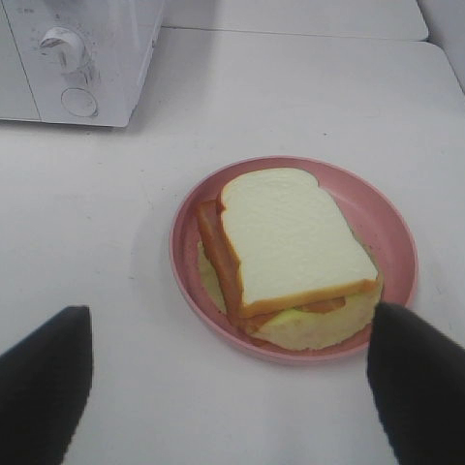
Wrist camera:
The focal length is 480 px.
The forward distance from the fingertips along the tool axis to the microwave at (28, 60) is 38.7 cm.
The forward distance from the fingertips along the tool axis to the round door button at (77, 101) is 40.5 cm.
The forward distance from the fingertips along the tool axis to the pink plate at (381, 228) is 30.4 cm.
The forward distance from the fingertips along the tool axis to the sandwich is 21.2 cm.
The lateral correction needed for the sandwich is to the right.
